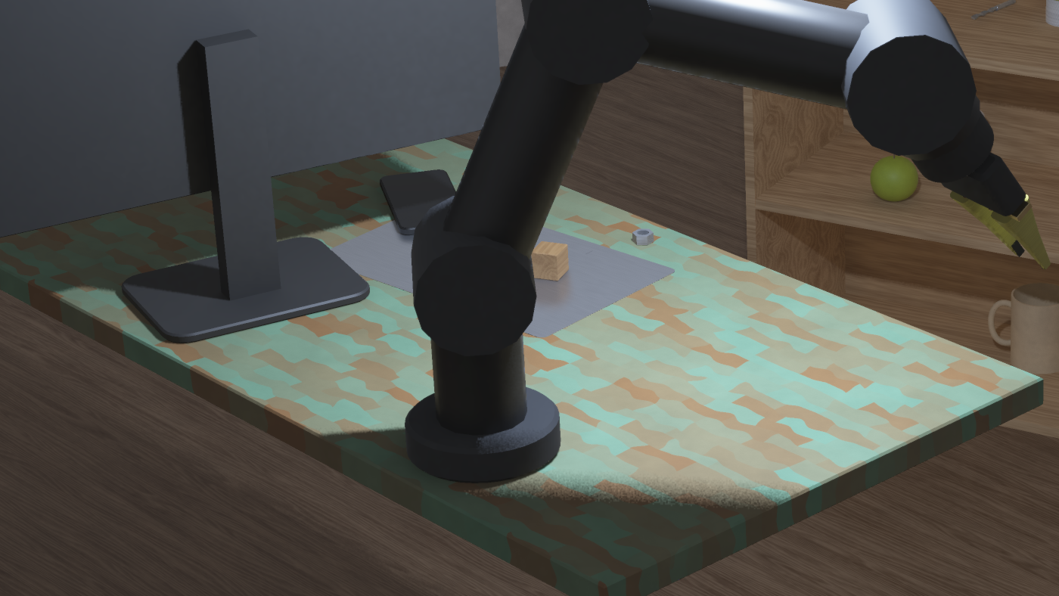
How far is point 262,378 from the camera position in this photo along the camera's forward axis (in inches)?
120.52

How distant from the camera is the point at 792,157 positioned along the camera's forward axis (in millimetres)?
4990

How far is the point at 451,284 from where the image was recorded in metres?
2.77

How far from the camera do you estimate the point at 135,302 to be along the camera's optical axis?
321.8 cm

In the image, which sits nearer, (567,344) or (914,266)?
(567,344)

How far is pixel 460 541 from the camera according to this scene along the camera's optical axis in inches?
180.55

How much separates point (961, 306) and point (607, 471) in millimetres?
2385

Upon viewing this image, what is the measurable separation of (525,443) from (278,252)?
22.27 inches

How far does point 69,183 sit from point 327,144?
10.66 inches

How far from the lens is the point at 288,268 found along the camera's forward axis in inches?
128.81

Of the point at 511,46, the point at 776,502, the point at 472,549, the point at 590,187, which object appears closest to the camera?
the point at 776,502

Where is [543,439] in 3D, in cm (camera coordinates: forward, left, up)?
(285.1, -1.2, -12.6)

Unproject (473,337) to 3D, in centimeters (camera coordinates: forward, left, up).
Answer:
(279.3, 4.9, -3.5)

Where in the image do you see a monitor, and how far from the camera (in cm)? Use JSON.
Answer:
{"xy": [226, 127], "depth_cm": 313.4}

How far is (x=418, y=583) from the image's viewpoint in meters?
4.48

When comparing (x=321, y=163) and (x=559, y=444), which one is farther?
(x=321, y=163)

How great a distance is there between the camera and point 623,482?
2.83 m

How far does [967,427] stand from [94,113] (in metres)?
0.89

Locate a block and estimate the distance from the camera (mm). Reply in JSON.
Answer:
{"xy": [550, 260], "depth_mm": 3223}
